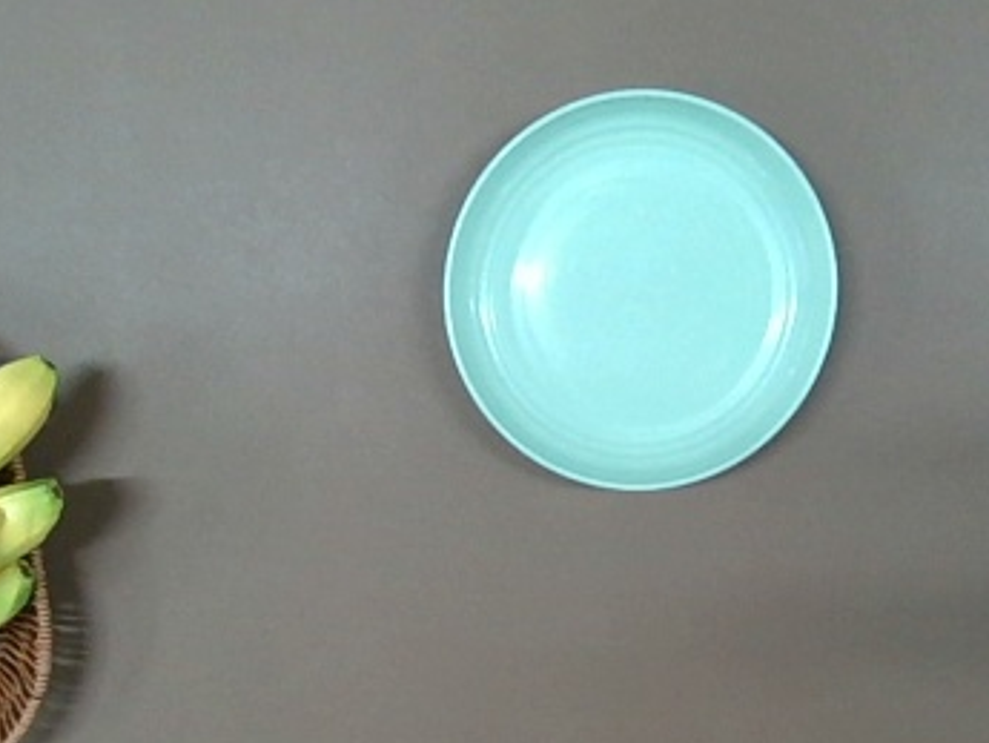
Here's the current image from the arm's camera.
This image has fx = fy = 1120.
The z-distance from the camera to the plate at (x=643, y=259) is 57.5 cm.
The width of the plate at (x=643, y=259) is 20.0 cm.
